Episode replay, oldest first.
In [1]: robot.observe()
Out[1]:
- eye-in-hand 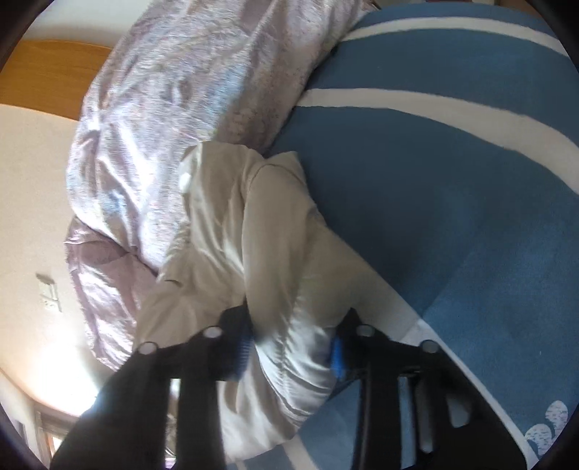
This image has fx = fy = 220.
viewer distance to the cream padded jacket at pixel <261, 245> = 12 cm
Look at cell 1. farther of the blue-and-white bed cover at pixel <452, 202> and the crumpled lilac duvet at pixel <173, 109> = the crumpled lilac duvet
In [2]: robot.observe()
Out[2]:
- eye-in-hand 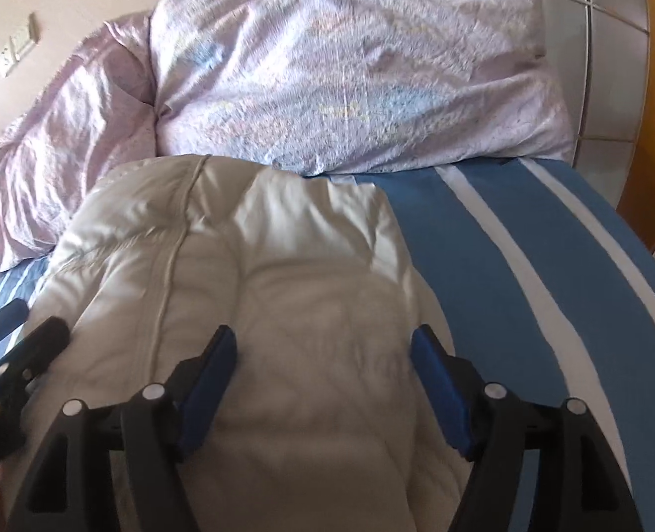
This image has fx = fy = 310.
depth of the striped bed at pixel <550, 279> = 21 cm
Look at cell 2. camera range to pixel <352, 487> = 8 cm
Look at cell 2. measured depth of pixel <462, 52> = 26 cm
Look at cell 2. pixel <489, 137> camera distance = 32 cm
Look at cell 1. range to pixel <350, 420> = 10 cm
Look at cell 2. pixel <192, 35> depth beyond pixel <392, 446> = 18 cm
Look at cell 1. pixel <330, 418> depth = 11 cm
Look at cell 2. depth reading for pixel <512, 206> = 28 cm
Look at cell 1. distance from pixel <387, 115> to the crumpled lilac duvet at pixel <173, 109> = 24 cm
